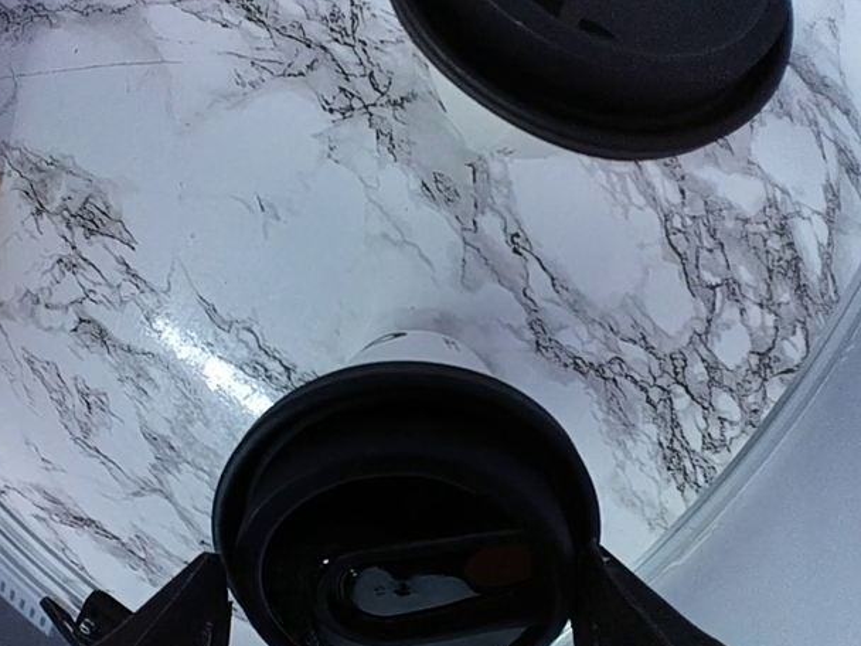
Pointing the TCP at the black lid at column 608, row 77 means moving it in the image up.
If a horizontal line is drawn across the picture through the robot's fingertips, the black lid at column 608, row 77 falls above it.
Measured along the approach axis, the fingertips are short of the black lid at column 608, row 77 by 0.018 m.
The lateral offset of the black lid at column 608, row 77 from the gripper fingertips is 0.034 m right.
